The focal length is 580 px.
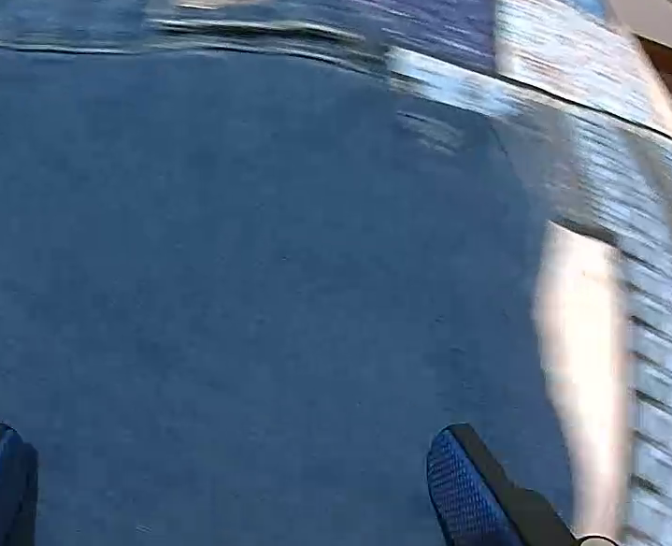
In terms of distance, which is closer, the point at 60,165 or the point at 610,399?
the point at 60,165

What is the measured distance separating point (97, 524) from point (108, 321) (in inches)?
1.95

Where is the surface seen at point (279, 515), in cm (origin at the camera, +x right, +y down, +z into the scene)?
(-1.1, 5.3, 11.8)

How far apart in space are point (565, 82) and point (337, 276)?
0.271 m

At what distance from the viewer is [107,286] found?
0.446 feet

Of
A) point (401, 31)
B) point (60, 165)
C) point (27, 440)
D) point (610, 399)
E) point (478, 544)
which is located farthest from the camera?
point (401, 31)

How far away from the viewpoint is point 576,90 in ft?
1.106

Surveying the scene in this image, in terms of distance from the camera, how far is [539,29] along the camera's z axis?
1.239 feet

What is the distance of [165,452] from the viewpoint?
119 millimetres

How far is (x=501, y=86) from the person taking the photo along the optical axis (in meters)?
0.314

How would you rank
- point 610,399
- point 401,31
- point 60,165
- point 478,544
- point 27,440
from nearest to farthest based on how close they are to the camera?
point 478,544 → point 27,440 → point 60,165 → point 610,399 → point 401,31

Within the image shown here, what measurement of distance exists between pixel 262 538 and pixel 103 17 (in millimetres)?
184

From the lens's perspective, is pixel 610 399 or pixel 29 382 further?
pixel 610 399

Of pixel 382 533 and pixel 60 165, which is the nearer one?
pixel 382 533

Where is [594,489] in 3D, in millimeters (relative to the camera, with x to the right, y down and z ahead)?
(83, 65, 157)

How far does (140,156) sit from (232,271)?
0.046 m

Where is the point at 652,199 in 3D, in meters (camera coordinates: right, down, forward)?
(0.155, -0.035, 0.246)

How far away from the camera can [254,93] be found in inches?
7.10

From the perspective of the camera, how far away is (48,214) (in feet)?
0.462

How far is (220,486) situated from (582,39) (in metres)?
0.412

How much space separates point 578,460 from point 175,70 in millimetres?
180

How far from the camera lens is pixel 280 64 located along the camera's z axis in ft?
0.629

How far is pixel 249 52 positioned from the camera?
0.191 metres
